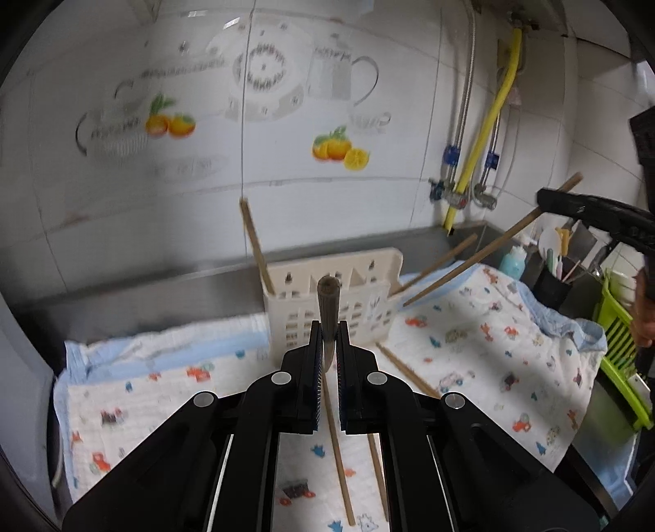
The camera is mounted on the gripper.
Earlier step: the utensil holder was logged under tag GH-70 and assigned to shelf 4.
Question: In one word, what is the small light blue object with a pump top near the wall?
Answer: Bottle

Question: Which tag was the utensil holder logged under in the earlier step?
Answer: Tag GH-70

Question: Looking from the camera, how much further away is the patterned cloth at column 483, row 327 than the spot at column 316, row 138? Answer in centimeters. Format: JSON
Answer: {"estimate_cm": 10.8}

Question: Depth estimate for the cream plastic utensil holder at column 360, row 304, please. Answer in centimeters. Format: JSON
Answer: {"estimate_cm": 30.7}

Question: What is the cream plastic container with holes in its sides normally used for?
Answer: It is normally used for holding and draining utensils.

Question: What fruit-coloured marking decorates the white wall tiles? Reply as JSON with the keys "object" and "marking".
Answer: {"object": "wall tiles", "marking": "orange fruit with green leaves"}

